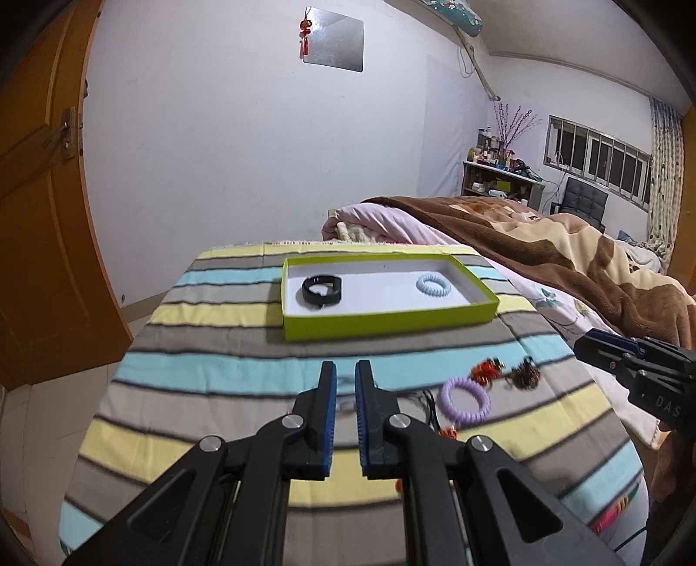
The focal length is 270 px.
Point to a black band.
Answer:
(322, 291)

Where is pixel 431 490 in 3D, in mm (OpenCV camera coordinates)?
(20, 44, 48)

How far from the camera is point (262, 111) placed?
1.008 m

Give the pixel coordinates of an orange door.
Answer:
(39, 218)

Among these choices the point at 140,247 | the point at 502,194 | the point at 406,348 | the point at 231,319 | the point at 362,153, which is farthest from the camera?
the point at 502,194

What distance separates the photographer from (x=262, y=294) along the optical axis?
0.362 meters

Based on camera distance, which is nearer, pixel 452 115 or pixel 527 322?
pixel 527 322

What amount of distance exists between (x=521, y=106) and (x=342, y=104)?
1.941 metres

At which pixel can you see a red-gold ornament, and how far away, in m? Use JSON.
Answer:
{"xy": [487, 370], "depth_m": 0.243}

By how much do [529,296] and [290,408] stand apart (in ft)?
1.768

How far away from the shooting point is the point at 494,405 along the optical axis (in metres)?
0.219

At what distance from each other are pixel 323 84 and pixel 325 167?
0.496 metres

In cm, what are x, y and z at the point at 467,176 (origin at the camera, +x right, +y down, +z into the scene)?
(116.1, -115.5, 214.4)

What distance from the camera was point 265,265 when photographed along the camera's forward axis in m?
0.437

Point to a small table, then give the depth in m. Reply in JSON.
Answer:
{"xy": [218, 348], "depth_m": 0.267}

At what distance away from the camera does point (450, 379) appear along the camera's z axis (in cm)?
24.1

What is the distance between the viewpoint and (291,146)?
1195 millimetres

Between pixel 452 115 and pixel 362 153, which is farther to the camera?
pixel 452 115

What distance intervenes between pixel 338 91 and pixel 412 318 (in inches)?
56.95

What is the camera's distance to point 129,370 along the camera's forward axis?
21.9 centimetres

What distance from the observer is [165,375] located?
0.225 metres

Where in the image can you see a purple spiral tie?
(464, 397)

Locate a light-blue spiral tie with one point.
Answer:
(434, 284)
